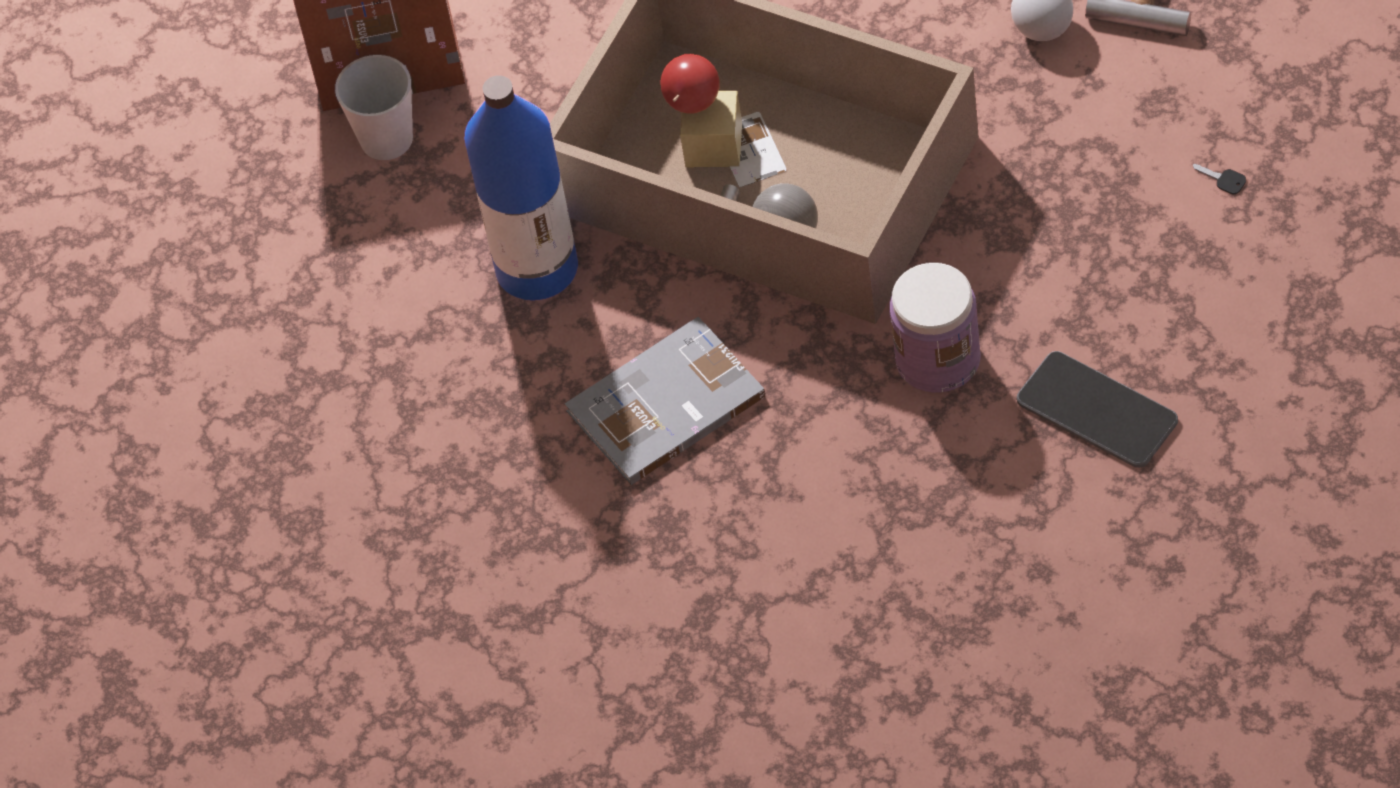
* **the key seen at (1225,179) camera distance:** 4.88m
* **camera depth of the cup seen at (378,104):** 5.02m
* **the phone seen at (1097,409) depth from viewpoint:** 4.73m
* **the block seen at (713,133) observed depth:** 4.91m
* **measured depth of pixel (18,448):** 4.85m
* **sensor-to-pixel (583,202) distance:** 4.90m
